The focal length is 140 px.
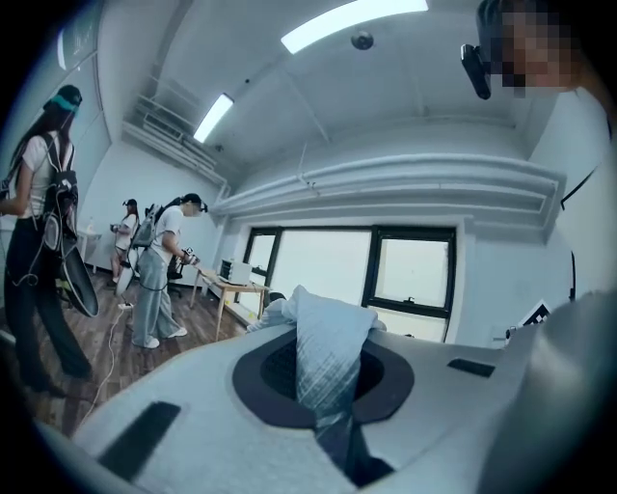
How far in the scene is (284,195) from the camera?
1.849 m

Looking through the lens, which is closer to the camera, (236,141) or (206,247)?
(236,141)

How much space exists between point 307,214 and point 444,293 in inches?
74.18

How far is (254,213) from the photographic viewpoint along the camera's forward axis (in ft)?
9.010

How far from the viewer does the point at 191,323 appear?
4.919 ft

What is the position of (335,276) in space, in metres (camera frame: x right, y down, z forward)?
(0.291, 0.381, 1.858)

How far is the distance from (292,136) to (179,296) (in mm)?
3627

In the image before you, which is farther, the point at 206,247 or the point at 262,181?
the point at 206,247

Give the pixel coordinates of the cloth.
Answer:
(328,324)

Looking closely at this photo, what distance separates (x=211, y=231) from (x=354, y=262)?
3.273 metres

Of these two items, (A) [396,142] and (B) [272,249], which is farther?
(B) [272,249]

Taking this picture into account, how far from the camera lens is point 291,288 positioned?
2.182 m

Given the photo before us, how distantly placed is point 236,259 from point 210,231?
1.128m

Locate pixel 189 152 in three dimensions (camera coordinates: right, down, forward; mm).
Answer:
(-2542, -1949, 2156)

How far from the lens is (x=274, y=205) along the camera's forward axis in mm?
2376

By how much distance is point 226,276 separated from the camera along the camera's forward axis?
1.582 m

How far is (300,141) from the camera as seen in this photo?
2.262 meters

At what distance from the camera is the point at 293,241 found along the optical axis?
7.896ft
